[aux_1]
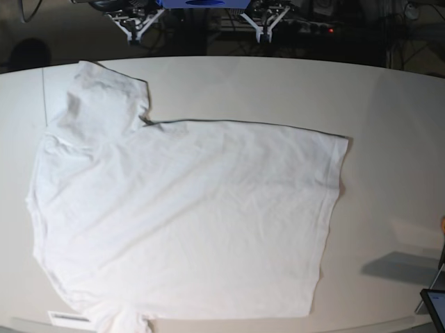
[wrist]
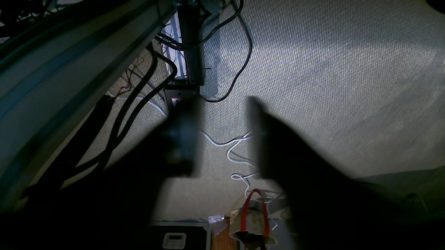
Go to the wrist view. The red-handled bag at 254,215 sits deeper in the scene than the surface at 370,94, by 0.525 m.
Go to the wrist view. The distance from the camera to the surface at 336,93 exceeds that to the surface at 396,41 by 0.120 m.
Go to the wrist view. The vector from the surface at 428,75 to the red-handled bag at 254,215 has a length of 1.041 m.
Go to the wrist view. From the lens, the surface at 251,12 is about 0.496 m away.
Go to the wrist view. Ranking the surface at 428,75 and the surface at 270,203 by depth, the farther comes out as the surface at 270,203.
